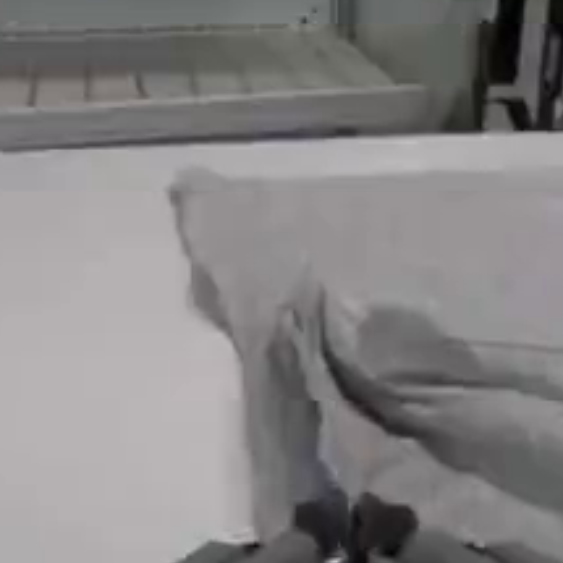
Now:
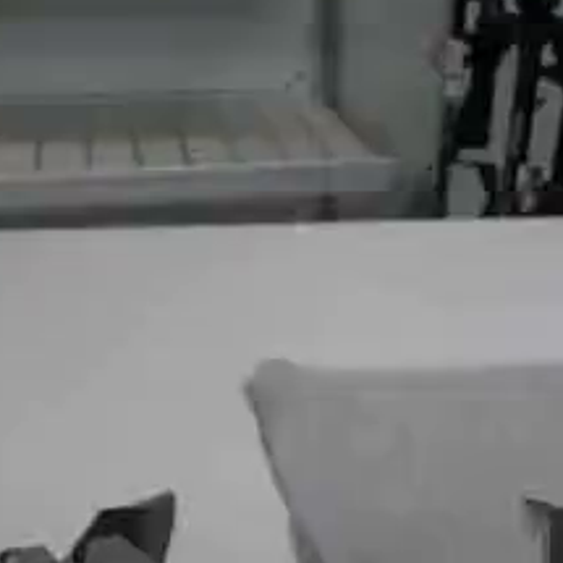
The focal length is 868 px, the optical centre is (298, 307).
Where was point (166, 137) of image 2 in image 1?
[173, 72]
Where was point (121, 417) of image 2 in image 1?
[125, 341]
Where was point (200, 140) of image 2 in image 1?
[209, 74]
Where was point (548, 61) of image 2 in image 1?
out of view
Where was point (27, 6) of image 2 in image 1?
out of view
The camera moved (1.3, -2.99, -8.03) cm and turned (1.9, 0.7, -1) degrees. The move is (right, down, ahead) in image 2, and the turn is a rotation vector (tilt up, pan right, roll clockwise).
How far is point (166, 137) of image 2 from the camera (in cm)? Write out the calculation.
Same point in image 1: (173, 72)
Lens distortion: small
With the camera's turn undone = (173, 72) rotated by (-1.9, -0.7, 1) degrees = (167, 100)
Disparity in y = 100 - 137 = -37 px
Pixels from centre = 100 - 307 = -207 px
Depth = (focal length · move down - pixels from centre · move ahead) / disparity = (868 · (-2.99) - (-207) · (-8.03)) / (-37) = (-2595.32 - 1662.21) / (-37) = -4257.53 / (-37) = 115.1 cm
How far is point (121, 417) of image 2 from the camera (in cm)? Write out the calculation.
Same point in image 1: (125, 341)
Lens distortion: small
With the camera's turn undone = (125, 341) rotated by (-1.9, -0.7, 1) degrees = (113, 367)
Disparity in y = 367 - 417 = -50 px
Pixels from centre = 367 - 307 = 60 px
Depth = (focal length · move down - pixels from centre · move ahead) / disparity = (868 · (-2.99) - 60 · (-8.03)) / (-50) = (-2595.32 - (-481.8)) / (-50) = -2113.52 / (-50) = 42.3 cm
